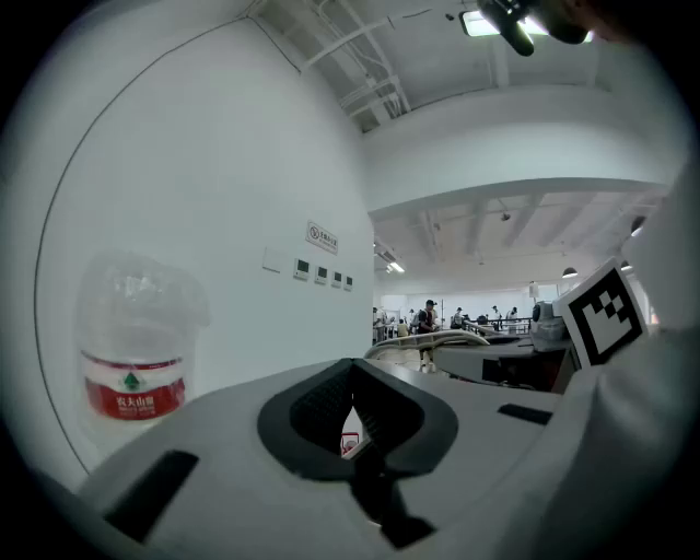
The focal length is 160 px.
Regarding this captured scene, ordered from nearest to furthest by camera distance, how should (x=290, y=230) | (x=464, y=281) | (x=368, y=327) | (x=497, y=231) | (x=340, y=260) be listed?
(x=290, y=230)
(x=340, y=260)
(x=368, y=327)
(x=497, y=231)
(x=464, y=281)

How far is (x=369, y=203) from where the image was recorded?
145.6 centimetres

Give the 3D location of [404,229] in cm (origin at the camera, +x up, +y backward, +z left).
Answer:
(128.2, -398.8, -141.5)

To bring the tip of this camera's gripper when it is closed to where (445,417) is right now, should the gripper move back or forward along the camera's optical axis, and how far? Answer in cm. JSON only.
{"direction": "back", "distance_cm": 6.4}

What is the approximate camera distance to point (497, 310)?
4.069 meters

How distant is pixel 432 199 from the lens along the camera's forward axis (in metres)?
1.201

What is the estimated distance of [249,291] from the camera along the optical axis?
1.767 feet

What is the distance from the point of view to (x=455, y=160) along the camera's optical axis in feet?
3.517

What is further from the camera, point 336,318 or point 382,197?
point 382,197

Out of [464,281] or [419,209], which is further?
[464,281]

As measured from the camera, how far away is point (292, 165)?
73.2 cm

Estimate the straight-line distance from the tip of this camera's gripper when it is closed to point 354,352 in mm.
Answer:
1068

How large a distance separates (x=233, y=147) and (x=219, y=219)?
0.320 m

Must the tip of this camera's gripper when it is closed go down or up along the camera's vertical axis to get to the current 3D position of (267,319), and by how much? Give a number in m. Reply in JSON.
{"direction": "down", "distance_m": 0.102}

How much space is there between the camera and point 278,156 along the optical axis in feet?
2.146

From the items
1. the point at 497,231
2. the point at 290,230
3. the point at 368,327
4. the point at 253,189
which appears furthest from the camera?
the point at 497,231

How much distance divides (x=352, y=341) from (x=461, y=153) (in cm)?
176.8

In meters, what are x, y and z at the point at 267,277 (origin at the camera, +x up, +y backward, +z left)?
(0.008, -0.604, 0.315)

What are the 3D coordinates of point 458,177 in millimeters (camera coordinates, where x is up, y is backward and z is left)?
(812, -1051, -879)

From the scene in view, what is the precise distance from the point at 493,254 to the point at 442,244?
1862 mm

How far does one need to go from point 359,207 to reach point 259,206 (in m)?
0.921

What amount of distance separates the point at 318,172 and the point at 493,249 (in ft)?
18.079

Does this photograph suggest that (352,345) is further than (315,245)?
Yes

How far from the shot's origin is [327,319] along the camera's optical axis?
0.879 m

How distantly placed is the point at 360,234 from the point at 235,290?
3.313 ft

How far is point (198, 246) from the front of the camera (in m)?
0.396

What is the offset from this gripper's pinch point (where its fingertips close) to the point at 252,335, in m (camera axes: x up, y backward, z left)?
(-0.147, -0.416, 0.353)
